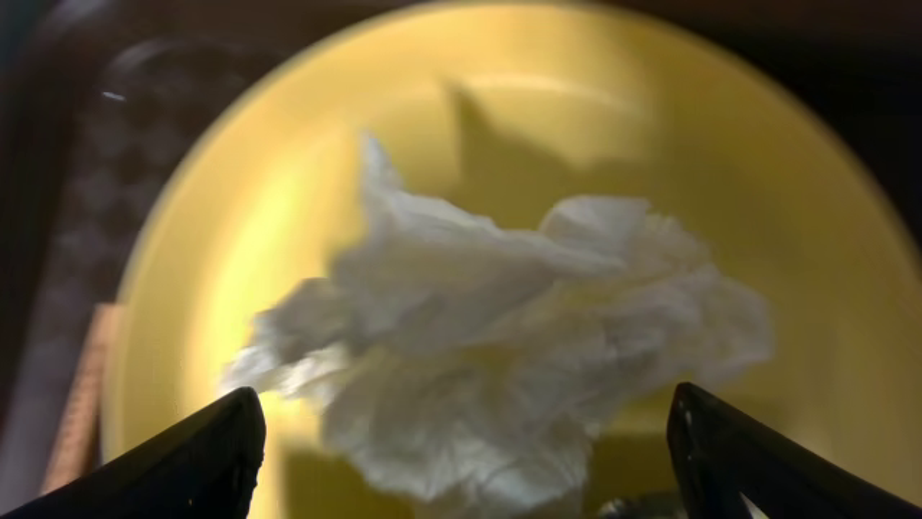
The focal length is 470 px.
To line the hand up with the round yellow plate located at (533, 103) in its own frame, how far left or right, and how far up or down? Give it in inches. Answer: The alignment correction needed for the round yellow plate located at (533, 103) in the gripper frame is 0.8 in to the right and 2.2 in up.
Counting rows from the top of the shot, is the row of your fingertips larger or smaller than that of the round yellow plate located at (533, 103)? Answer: The row number is larger for the fingertips.
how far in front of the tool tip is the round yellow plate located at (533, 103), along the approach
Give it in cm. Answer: For the fingertips to be even with the round yellow plate located at (533, 103), the arm must advance 5.6 cm.
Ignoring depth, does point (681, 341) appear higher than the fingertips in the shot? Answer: Yes.
